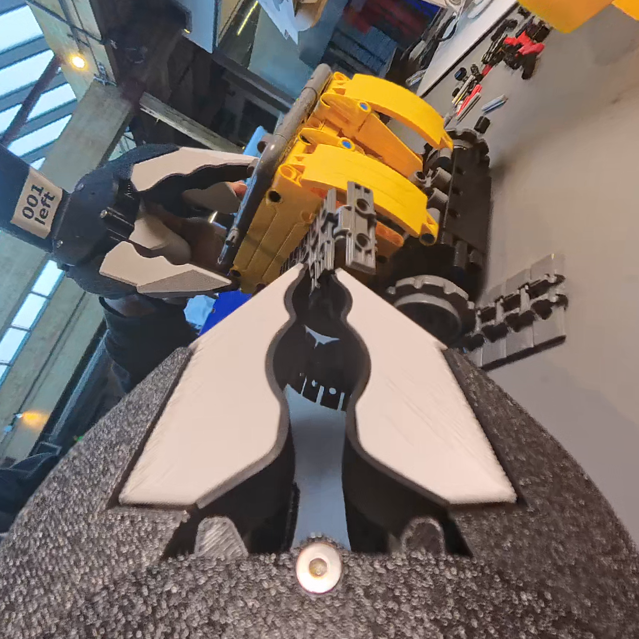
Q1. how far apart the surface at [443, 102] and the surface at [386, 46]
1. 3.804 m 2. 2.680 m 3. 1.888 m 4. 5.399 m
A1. 4.

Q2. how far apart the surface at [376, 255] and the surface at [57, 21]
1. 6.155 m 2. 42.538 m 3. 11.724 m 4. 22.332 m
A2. 1.

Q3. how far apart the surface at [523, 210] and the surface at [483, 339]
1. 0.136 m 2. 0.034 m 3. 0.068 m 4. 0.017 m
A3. 3.

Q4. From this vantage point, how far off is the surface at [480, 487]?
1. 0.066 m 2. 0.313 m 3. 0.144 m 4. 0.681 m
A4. 1.

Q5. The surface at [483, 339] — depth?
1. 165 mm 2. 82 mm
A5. 1.

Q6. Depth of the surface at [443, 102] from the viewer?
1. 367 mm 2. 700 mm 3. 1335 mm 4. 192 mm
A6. 1.

